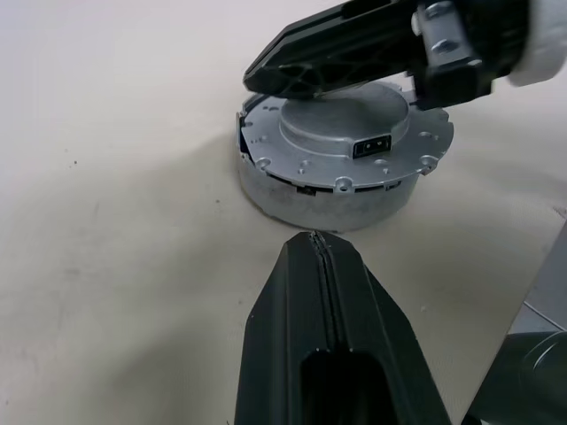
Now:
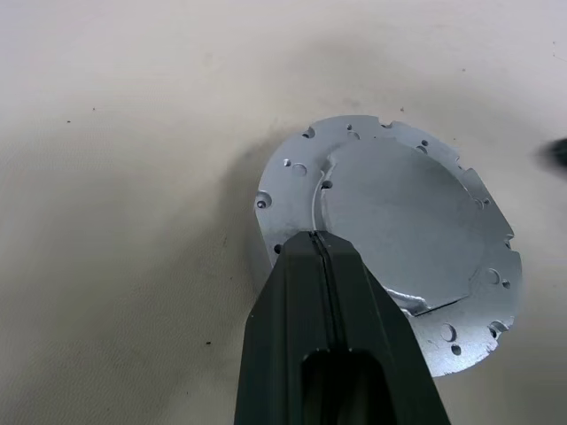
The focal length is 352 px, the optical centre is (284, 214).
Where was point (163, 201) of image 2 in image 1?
[207, 141]
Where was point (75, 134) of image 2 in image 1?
[160, 112]
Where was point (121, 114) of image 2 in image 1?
[188, 102]
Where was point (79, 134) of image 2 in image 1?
[162, 112]
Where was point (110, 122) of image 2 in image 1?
[181, 106]
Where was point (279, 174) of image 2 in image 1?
[273, 103]
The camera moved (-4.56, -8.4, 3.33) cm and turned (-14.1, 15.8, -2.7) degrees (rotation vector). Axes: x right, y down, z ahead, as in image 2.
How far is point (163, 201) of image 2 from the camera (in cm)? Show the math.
In image 1: (207, 141)
Lens distortion: small
Without the rotation = (207, 141) rotated by (14.1, -15.8, 2.7) degrees = (89, 21)
Disparity in y = 21 - 201 = -180 px
Pixels from centre = 21 - 214 = -193 px
Depth = (focal length * move down - pixels from centre * move ahead) / disparity = (352 * (-8.4) - (-193) * 3.33) / (-180) = (-2956.8 - (-642.69)) / (-180) = -2314.11 / (-180) = 12.9 cm
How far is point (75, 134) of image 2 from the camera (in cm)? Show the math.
In image 1: (160, 112)
Lens distortion: small
Without the rotation = (160, 112) rotated by (14.1, -15.8, 2.7) degrees = (18, -30)
Disparity in y = -30 - 134 = -164 px
Pixels from centre = -30 - 214 = -244 px
Depth = (focal length * move down - pixels from centre * move ahead) / disparity = (352 * (-8.4) - (-244) * 3.33) / (-164) = (-2956.8 - (-812.52)) / (-164) = -2144.28 / (-164) = 13.1 cm
